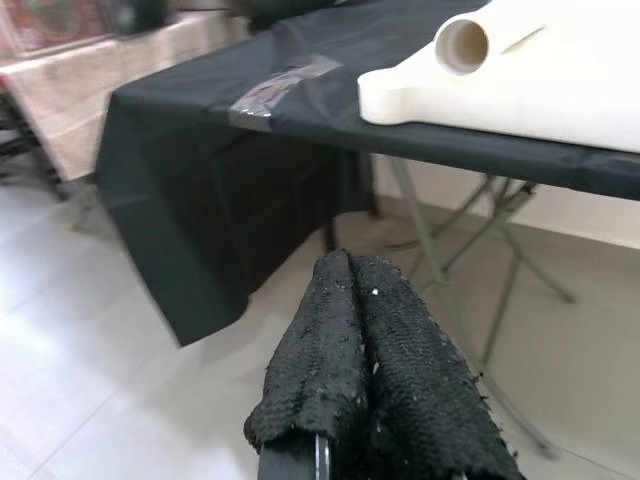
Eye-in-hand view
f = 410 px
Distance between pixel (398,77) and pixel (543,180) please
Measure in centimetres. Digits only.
15.6

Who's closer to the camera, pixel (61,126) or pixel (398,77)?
pixel (398,77)

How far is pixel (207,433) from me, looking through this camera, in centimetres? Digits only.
87.0

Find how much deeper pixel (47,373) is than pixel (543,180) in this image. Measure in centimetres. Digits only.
69.9

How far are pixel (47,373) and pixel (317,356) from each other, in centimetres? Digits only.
123.5

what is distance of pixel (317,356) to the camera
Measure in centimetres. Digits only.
6.4

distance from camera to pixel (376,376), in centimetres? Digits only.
6.3

